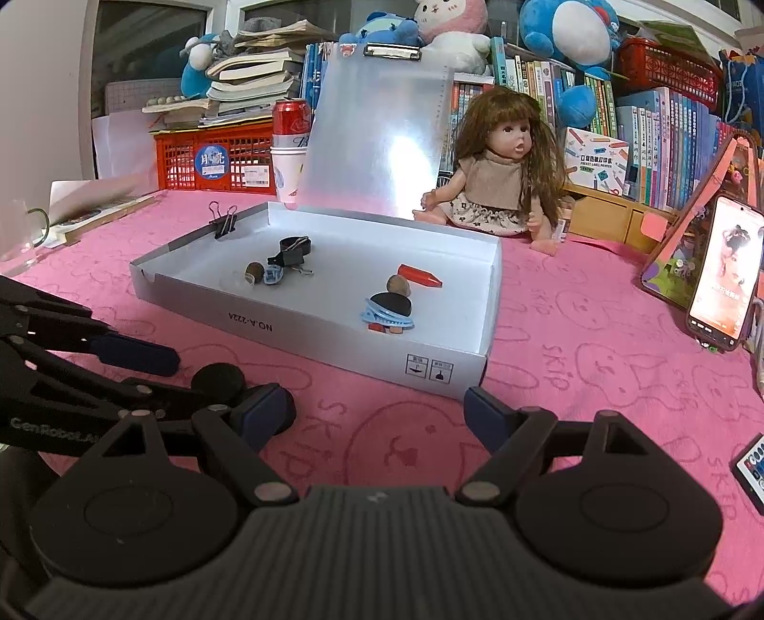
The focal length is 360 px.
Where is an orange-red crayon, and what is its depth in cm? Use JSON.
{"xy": [425, 281], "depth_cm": 32.6}
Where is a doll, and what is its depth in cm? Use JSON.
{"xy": [505, 190], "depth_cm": 48.3}
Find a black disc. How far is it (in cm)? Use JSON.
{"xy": [221, 379], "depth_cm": 17.1}
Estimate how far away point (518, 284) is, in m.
0.360
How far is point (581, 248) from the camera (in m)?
0.496
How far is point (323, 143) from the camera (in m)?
0.559
